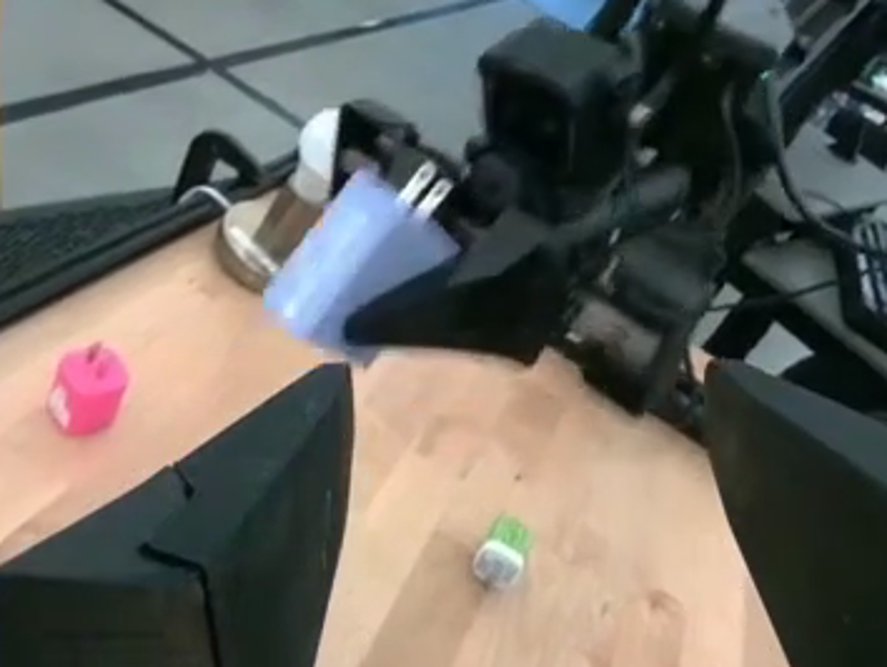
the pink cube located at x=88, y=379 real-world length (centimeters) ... 5
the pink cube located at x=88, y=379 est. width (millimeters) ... 36
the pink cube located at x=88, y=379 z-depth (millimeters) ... 466
